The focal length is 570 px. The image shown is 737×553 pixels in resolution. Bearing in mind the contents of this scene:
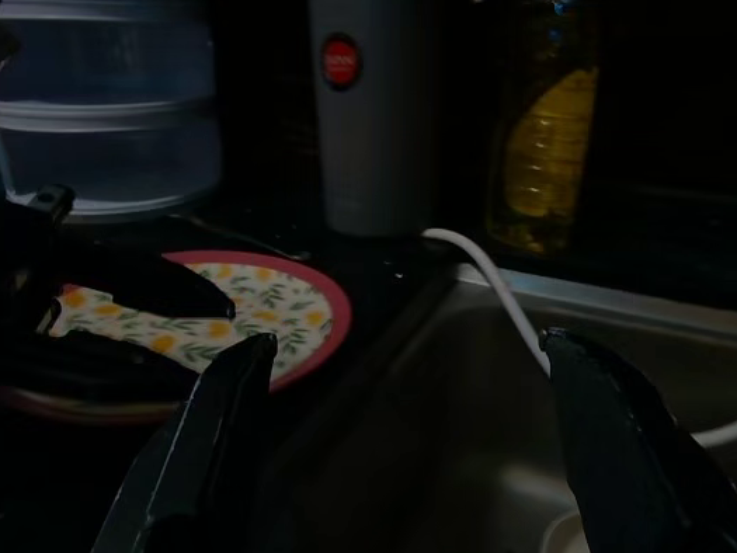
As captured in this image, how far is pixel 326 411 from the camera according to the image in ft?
1.049

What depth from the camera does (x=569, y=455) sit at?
0.096 meters

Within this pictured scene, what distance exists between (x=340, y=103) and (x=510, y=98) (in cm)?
14.8

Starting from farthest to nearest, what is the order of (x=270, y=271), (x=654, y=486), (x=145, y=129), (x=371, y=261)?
(x=145, y=129), (x=371, y=261), (x=270, y=271), (x=654, y=486)

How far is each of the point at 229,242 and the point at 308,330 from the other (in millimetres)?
198

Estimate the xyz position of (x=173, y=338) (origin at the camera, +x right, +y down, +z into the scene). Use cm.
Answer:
(-11.8, 3.8, 33.9)

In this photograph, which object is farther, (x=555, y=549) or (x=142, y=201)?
(x=142, y=201)

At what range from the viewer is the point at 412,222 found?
1.680 feet

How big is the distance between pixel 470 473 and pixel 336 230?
253 mm

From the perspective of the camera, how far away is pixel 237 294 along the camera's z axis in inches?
15.55

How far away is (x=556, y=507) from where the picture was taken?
0.487m

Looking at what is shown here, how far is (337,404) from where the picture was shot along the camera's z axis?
1.082ft

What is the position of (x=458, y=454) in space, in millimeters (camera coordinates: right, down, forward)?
(79, 156, 496)

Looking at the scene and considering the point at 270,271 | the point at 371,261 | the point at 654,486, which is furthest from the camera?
the point at 371,261

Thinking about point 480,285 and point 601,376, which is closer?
point 601,376

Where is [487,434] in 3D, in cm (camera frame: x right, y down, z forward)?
(10.6, 14.0, 50.0)

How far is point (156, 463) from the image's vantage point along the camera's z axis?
71mm

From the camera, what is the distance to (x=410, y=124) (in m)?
0.476

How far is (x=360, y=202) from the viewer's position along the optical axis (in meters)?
0.503

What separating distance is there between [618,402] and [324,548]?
25.1 centimetres

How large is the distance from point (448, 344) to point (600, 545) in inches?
14.71

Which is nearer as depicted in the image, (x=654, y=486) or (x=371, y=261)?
(x=654, y=486)

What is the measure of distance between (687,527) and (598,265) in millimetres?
443
